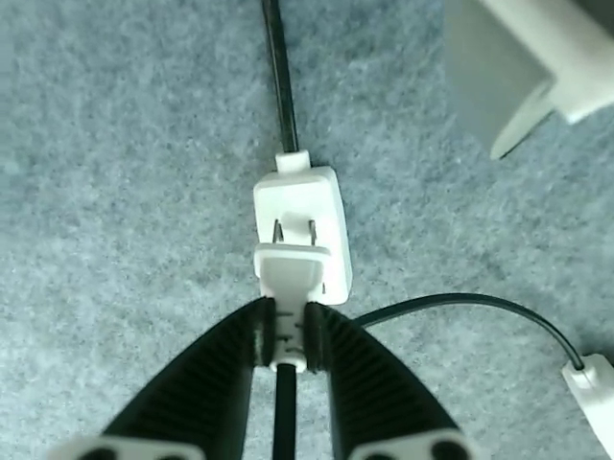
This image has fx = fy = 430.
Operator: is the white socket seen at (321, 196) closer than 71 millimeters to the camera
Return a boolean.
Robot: false
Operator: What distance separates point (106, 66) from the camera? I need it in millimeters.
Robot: 150 millimeters
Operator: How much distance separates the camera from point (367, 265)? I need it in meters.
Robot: 0.174 meters
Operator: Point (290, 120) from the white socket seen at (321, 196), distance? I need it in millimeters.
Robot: 29 millimeters
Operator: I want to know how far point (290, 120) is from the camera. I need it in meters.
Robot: 0.149 meters
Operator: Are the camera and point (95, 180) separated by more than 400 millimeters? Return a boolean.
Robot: false
